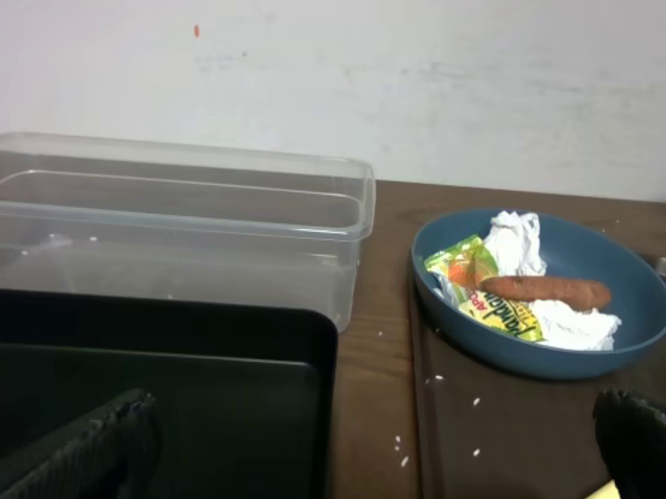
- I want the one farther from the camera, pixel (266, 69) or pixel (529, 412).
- pixel (266, 69)
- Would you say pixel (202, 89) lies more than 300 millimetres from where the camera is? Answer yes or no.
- yes
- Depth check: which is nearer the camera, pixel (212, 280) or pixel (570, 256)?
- pixel (212, 280)
